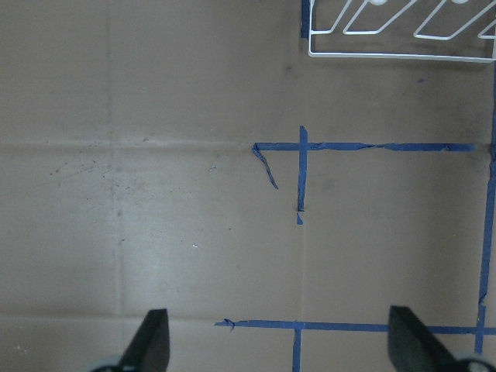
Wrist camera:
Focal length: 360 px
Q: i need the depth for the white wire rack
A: Somewhere near 43.7 centimeters.
